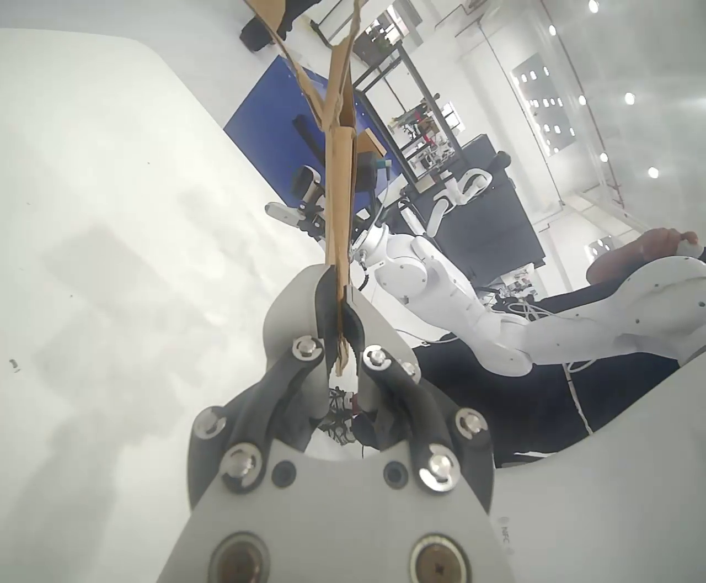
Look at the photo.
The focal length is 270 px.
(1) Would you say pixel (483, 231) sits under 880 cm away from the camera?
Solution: Yes.
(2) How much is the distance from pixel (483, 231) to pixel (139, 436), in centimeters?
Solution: 456.6 cm.
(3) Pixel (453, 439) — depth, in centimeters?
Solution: 7.0 cm.
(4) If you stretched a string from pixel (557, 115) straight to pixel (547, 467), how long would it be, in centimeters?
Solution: 782.8 cm.
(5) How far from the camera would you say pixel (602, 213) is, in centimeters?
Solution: 539.6 cm.
